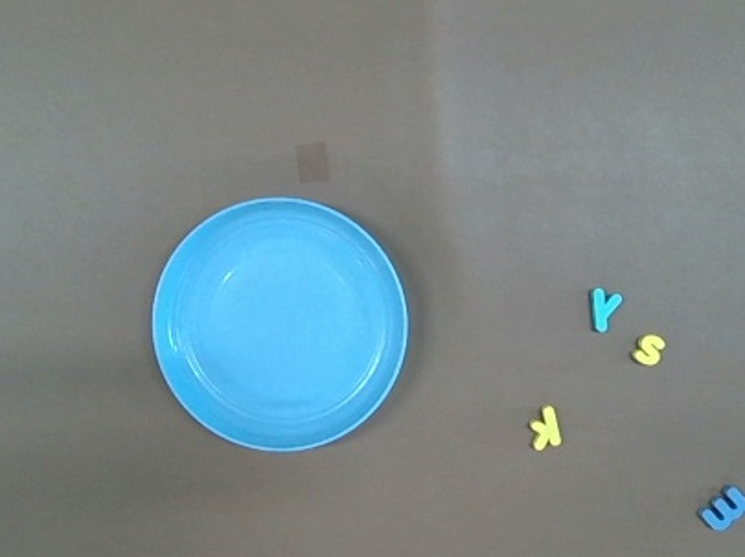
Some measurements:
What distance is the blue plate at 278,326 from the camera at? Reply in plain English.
The blue plate at 278,326 has a depth from the camera of 0.570 m.
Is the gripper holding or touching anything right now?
No gripper is visible in the photo, and nothing appears to be held or touched.
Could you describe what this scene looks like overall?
A shiny blue plate sits empty on a plain brownish-grey surface. To its right are a few small colourful letter-shaped pieces in yellow, teal and blue. A small brown square patch is visible on the surface just above the plate.
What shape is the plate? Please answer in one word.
Round
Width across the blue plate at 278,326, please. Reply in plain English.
The real-world width of the blue plate at 278,326 is close to 0.199 m.
